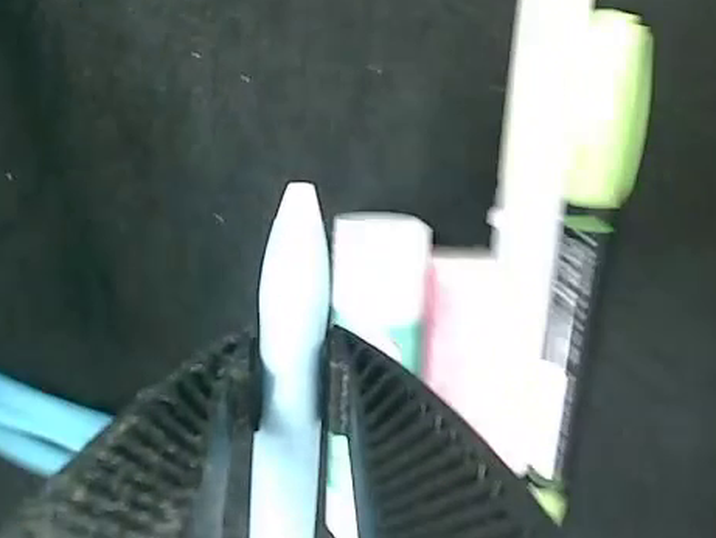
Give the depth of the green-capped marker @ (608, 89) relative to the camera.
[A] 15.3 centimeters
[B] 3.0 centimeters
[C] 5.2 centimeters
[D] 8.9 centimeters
A

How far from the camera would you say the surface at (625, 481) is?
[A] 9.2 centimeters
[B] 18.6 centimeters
B

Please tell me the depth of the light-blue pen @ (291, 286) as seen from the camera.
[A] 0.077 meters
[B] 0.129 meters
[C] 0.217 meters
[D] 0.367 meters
B

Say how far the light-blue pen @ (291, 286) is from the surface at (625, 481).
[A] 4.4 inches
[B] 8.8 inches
A

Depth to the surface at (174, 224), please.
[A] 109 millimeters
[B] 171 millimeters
B

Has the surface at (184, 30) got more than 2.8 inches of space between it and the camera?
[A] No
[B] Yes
B

